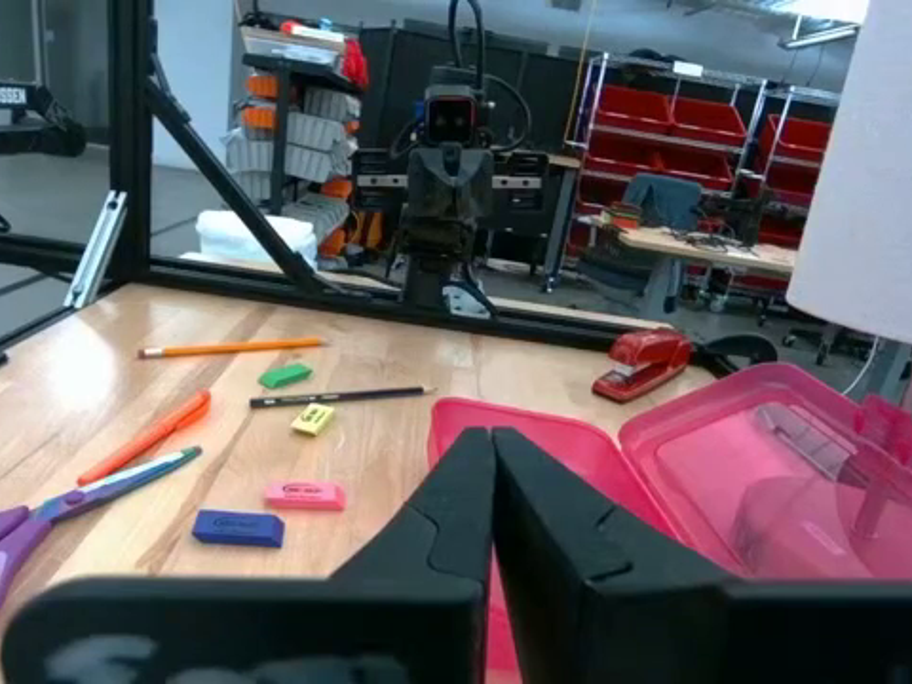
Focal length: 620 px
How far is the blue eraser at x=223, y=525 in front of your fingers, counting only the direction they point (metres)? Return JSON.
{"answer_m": 0.196}

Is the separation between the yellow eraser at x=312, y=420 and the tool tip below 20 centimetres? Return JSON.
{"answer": false}

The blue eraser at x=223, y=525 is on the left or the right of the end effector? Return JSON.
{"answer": "left"}

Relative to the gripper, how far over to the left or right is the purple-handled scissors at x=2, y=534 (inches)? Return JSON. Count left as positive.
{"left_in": 9.0}

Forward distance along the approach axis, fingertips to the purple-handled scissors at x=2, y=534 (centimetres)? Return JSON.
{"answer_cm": 16.4}

